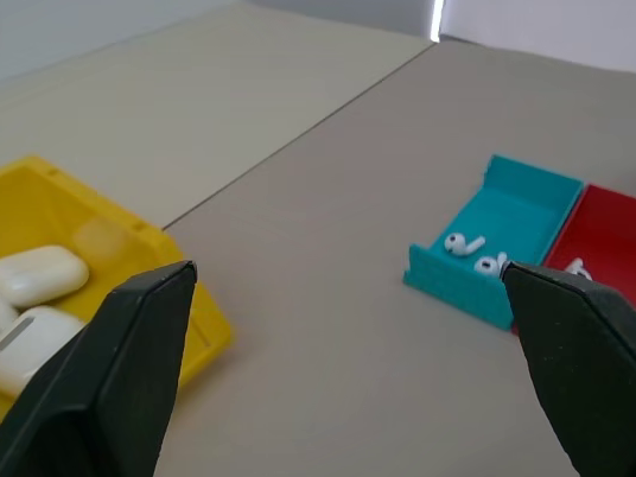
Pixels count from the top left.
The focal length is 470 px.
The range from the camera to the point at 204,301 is 0.226 m.
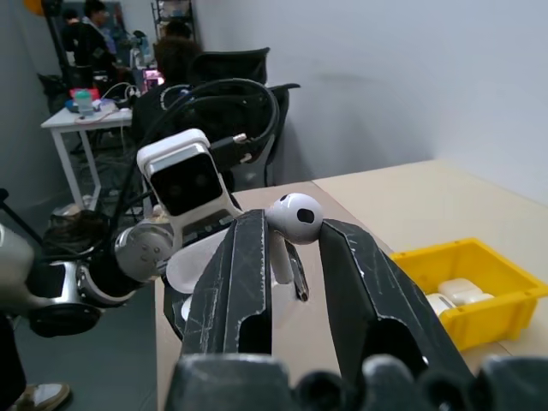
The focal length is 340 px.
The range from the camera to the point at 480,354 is 0.360 m.
